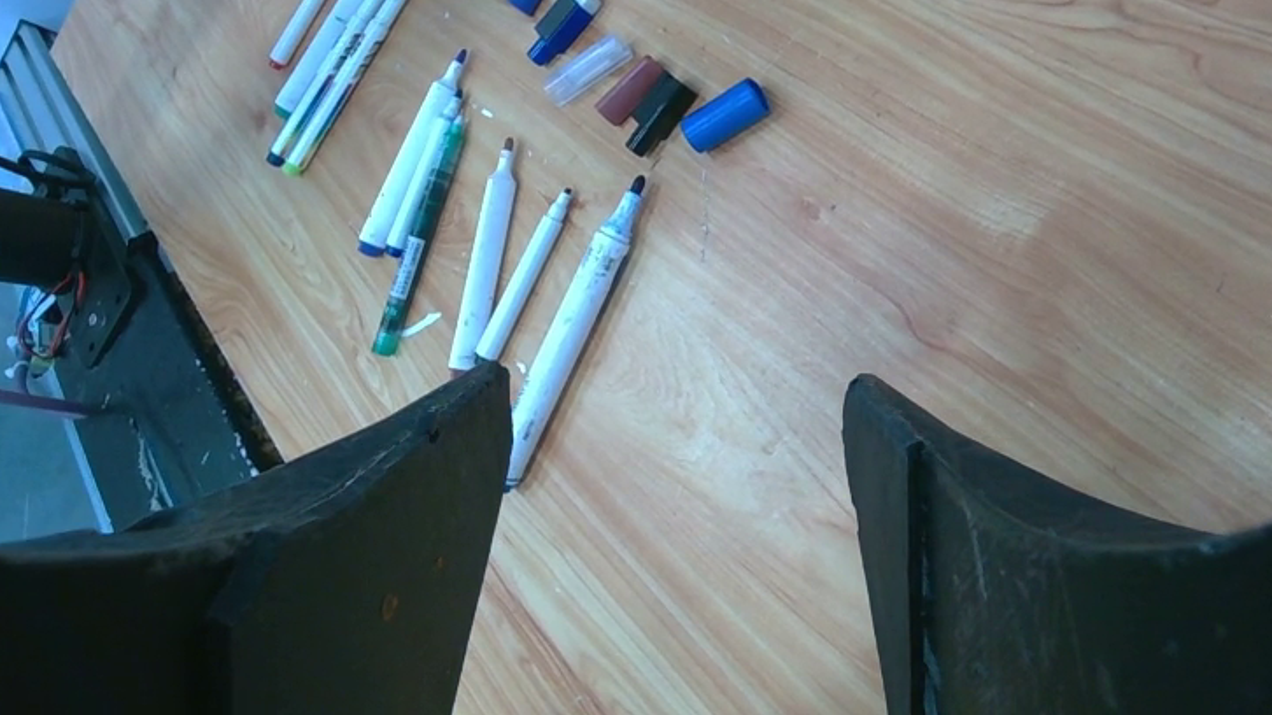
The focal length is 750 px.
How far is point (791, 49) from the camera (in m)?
0.28
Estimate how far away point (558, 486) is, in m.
0.30
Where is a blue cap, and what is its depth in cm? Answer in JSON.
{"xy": [736, 109], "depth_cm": 27.3}
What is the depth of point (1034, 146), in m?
0.23
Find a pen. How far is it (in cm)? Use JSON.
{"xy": [586, 293], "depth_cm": 29.6}
